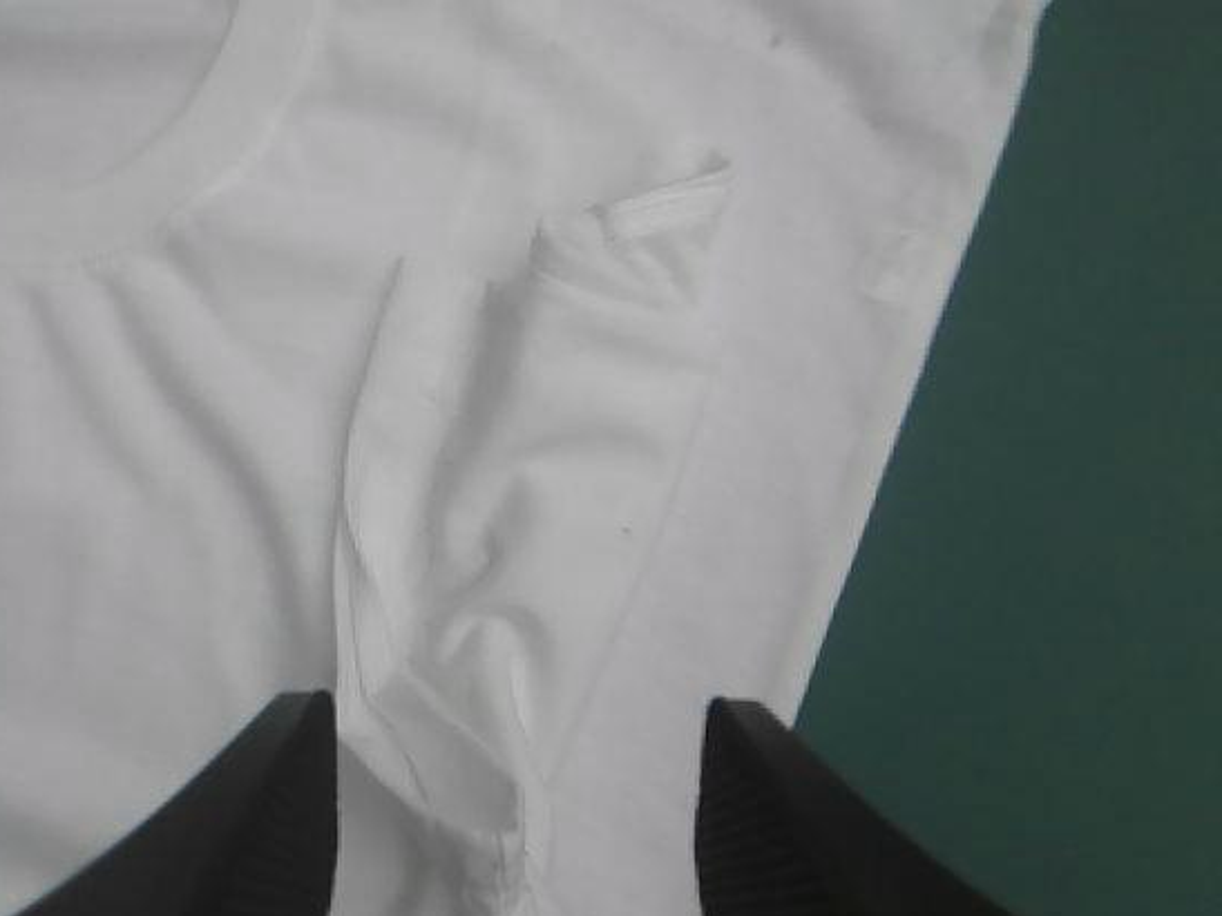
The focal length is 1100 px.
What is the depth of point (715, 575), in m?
0.30
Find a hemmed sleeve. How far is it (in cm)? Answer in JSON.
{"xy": [523, 418], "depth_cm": 29.5}
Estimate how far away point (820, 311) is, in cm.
30.2
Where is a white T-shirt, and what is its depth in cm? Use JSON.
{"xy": [262, 347], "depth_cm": 28.5}
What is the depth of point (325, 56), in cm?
29.8
